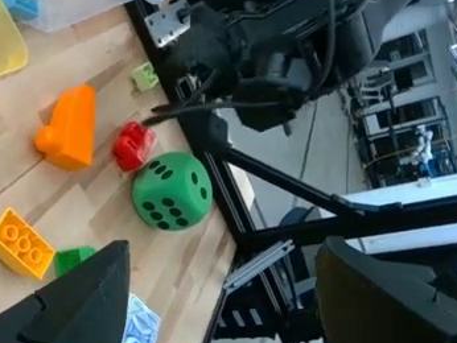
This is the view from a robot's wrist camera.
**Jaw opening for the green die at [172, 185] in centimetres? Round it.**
About 10 centimeters, judging by the image.

